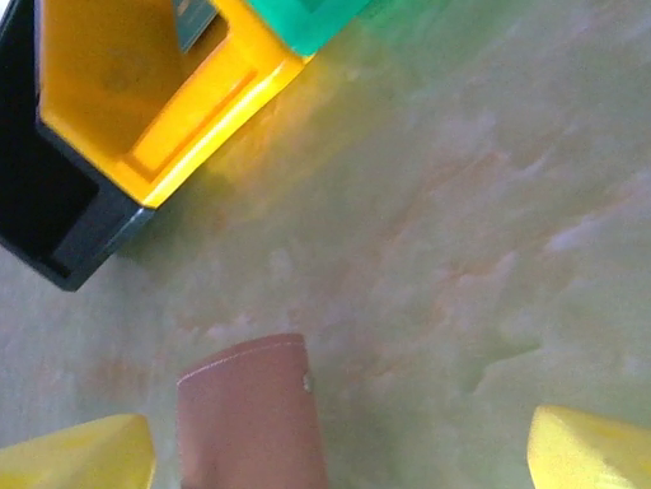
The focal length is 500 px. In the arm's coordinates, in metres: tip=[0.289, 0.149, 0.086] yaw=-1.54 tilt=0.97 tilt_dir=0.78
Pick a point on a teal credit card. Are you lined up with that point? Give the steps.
Teal credit card: at (193, 13)
Going straight down, the gripper lands at: (518, 400)
Offset right in the picture ≈ -0.162 m
Offset up in the picture ≈ 0.207 m
Picture right, in the arm's axes = (cos(yaw), sin(yaw)) = (cos(-1.54), sin(-1.54)) = (0.031, -1.000)
Picture up, in the arm's axes = (-sin(yaw), cos(yaw)) = (1.000, 0.031)
Move = offset right × picture right + offset up × picture up = -0.162 × (0.031, -1.000) + 0.207 × (1.000, 0.031) = (0.202, 0.168) m
New position = tip + move = (0.289, 0.149) + (0.202, 0.168) = (0.491, 0.317) m
Distance to move = √(0.202² + 0.168²) = 0.263 m
Lined up (within 0.02 m)? 0.263 ≥ 0.02, so no
